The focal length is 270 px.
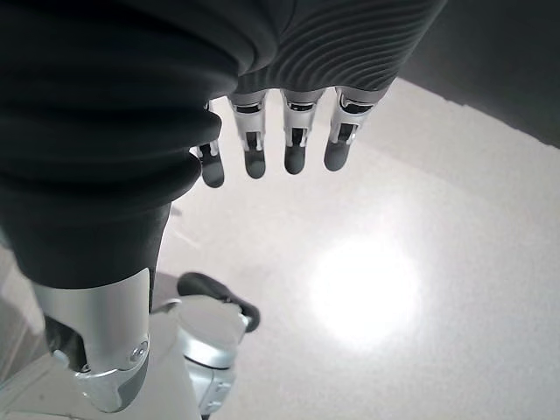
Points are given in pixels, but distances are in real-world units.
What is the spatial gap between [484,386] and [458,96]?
25.22 inches

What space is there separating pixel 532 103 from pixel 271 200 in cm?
65.2

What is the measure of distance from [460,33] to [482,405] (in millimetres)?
840

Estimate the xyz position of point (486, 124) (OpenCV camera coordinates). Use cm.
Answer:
(48.2, -20.1, 62.0)

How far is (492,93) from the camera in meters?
0.627

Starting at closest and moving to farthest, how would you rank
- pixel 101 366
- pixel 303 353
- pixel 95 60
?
pixel 95 60, pixel 101 366, pixel 303 353

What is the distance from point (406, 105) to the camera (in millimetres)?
620

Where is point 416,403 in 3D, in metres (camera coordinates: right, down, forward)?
(0.291, 0.398, 0.562)

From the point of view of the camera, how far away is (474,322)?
585mm

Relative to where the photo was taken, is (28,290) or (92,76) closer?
(92,76)

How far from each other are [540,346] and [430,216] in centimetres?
37.0

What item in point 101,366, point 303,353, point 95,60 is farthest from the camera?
point 303,353

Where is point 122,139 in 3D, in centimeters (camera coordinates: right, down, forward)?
(-2.5, -1.2, 4.3)

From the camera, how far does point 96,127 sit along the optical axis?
40 mm

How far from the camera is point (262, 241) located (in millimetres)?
586

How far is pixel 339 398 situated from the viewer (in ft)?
1.832

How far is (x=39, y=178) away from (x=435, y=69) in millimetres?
786

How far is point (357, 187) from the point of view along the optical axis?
0.599 meters

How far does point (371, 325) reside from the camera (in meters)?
0.576

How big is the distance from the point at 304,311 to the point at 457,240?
0.372 m

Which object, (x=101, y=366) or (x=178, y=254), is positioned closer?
(x=101, y=366)

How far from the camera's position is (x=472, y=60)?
63.4 centimetres

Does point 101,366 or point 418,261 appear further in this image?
point 418,261
